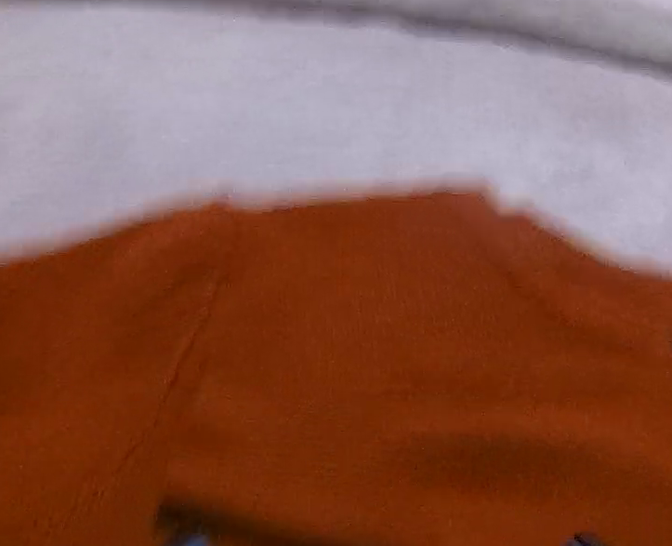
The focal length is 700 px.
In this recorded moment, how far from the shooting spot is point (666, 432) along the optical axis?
0.200 meters

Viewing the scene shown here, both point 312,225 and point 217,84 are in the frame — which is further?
point 217,84

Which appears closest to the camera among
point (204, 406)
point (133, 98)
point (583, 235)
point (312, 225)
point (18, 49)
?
point (204, 406)

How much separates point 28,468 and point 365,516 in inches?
3.57

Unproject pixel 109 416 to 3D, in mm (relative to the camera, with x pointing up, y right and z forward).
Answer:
(-39, -65, 187)

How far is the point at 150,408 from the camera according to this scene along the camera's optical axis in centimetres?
19.0

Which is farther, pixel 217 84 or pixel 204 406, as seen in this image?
pixel 217 84

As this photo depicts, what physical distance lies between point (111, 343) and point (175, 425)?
0.137 feet

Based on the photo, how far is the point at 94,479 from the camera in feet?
0.546

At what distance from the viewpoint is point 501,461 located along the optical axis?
0.185 metres

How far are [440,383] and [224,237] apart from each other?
0.098 m

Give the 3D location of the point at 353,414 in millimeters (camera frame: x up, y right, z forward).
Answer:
(-40, 5, 194)

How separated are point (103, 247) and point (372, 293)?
0.100 m

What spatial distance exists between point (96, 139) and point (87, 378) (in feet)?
0.588

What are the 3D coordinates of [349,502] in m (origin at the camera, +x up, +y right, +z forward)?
(-0.058, 0.003, 0.169)

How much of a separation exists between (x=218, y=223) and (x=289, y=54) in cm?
24.7

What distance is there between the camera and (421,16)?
0.561m

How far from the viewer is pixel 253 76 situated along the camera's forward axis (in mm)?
430

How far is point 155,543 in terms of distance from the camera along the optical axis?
0.504 feet

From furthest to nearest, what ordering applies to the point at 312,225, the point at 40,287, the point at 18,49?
the point at 18,49
the point at 312,225
the point at 40,287

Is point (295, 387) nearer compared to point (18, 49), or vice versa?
point (295, 387)

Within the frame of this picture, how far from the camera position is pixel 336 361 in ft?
0.701

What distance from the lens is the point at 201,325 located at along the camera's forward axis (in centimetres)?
22.1
